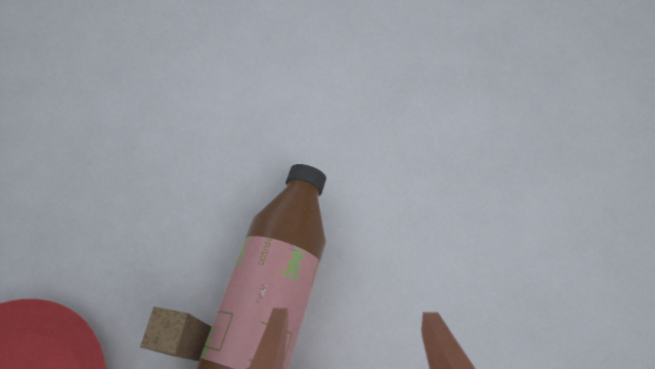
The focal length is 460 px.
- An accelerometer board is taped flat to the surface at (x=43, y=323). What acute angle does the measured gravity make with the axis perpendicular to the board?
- 31°
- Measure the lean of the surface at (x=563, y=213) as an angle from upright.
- 90°
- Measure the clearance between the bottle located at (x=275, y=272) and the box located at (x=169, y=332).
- 0.7 cm
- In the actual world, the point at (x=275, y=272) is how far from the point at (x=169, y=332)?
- 7.5 cm
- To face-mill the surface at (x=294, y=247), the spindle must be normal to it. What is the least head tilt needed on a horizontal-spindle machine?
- 65°
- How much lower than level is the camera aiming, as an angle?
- 65°
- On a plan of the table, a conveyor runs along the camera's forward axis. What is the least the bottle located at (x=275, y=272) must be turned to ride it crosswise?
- 74°
